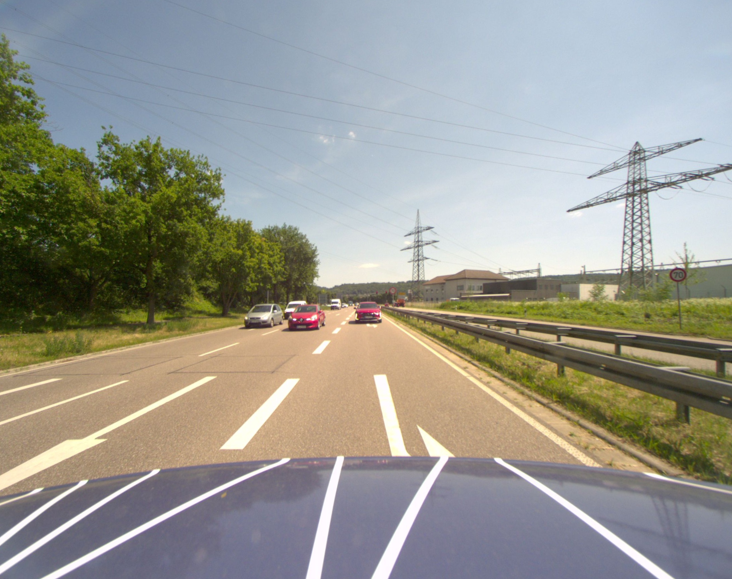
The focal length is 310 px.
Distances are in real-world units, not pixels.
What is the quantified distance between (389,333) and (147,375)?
34.2 feet

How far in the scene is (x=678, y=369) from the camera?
8.23 metres

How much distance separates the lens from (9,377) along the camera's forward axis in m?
6.99

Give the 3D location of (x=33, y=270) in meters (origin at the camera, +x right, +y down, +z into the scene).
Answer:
(-25.73, -1.51, 21.62)

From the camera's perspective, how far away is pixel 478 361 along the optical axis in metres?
7.79

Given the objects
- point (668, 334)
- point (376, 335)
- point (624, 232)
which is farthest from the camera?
point (624, 232)

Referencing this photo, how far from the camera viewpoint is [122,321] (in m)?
21.8

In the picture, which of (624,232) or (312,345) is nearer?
(312,345)

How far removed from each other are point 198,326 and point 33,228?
901cm

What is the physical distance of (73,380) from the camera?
6.63m

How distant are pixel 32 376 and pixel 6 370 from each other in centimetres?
78

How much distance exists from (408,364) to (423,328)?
27.5 ft

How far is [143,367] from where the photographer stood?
8.05 meters

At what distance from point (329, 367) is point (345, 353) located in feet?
6.23

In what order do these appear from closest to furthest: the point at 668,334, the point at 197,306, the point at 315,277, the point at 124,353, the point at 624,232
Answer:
the point at 124,353, the point at 668,334, the point at 197,306, the point at 624,232, the point at 315,277

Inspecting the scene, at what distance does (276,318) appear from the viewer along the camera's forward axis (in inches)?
806

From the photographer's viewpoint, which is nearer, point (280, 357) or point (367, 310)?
point (280, 357)

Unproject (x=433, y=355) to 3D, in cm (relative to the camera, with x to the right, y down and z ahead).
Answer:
(187, 193, 902)

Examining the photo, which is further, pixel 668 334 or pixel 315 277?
pixel 315 277

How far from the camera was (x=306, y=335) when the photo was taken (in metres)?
15.0

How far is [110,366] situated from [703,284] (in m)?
41.2

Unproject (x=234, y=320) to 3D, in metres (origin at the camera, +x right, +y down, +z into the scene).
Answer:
(-11.25, 2.61, 24.88)

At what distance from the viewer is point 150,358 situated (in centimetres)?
928
